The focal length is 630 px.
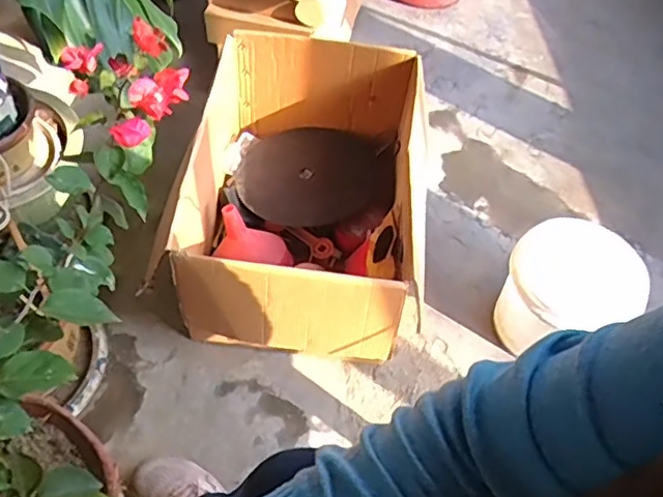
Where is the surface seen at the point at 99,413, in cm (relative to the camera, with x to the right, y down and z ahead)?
(-38.9, 27.8, 104.3)

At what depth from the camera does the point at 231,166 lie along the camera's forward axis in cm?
127.0

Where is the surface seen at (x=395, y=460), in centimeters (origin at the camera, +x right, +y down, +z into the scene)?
(3.3, 11.0, 32.7)

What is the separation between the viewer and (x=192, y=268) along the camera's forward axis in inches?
35.16

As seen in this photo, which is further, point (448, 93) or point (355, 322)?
point (448, 93)

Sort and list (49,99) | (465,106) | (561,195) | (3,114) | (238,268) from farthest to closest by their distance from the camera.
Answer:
(465,106), (561,195), (49,99), (3,114), (238,268)

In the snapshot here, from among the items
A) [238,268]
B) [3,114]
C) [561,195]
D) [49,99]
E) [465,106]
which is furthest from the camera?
[465,106]

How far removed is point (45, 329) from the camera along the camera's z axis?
23.84 inches

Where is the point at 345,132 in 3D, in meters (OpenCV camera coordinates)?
(0.030, -0.248, 1.334)

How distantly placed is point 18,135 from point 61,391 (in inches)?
17.11

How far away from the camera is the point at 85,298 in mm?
618

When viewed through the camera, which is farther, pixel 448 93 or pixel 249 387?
pixel 448 93

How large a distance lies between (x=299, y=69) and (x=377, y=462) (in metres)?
1.02

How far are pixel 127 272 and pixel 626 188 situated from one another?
1049 millimetres

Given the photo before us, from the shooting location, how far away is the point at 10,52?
1.49 metres

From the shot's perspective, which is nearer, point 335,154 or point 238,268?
point 238,268

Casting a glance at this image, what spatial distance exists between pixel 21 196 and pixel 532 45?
122.1 cm

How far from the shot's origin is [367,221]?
1216 millimetres

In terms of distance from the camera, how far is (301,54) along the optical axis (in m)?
1.20

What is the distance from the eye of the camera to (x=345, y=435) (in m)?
1.04

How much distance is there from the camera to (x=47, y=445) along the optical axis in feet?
2.55

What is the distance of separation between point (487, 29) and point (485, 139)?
1.366ft

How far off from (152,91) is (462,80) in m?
0.99
